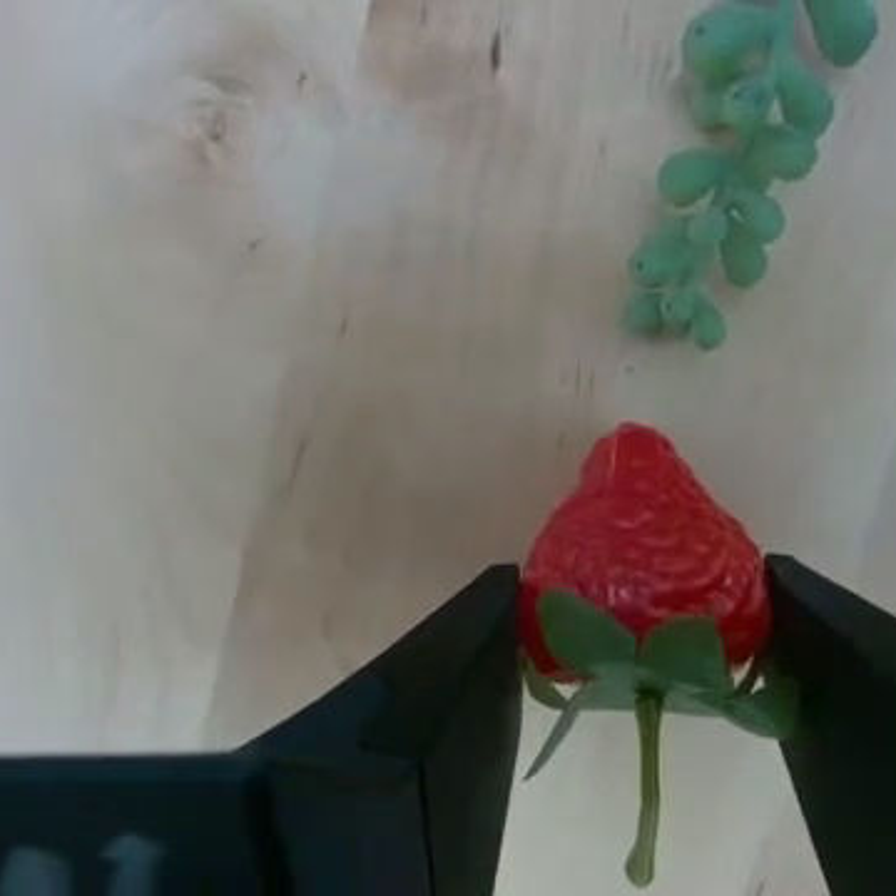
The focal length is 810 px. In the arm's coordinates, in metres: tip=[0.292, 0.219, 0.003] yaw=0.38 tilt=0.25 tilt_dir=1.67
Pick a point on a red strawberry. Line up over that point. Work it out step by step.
Red strawberry: at (643, 561)
Where the gripper would land: (637, 596)
Error right in the picture ≈ -0.003 m
Error up in the picture ≈ 0.010 m
Picture right, in the arm's axes = (cos(yaw), sin(yaw)) = (cos(0.38), sin(0.38)) = (0.929, 0.371)
Picture up, in the arm's axes = (-sin(yaw), cos(yaw)) = (-0.371, 0.929)
Move = error right · picture right + error up · picture up = -0.003 · (0.929, 0.371) + 0.010 · (-0.371, 0.929) = (-0.006, 0.008) m
New position = tip + move = (0.292, 0.219) + (-0.006, 0.008) = (0.286, 0.227) m
Length of the move = √((-0.006)² + 0.008²) = 0.010 m
Lined up to begin with (within 0.02 m)? 0.010 < 0.02, so yes
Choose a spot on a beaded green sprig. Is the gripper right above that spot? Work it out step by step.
Beaded green sprig: at (742, 150)
Where the gripper would land: (637, 596)
Error right in the picture ≈ 0.013 m
Error up in the picture ≈ 0.059 m
Picture right, in the arm's axes = (cos(yaw), sin(yaw)) = (cos(0.38), sin(0.38)) = (0.929, 0.371)
Picture up, in the arm's axes = (-sin(yaw), cos(yaw)) = (-0.371, 0.929)
Move = error right · picture right + error up · picture up = 0.013 · (0.929, 0.371) + 0.059 · (-0.371, 0.929) = (-0.010, 0.060) m
New position = tip + move = (0.292, 0.219) + (-0.010, 0.060) = (0.282, 0.279) m
Length of the move = √((-0.010)² + 0.060²) = 0.061 m
Lined up (within 0.02 m)? 0.061 ≥ 0.02, so no
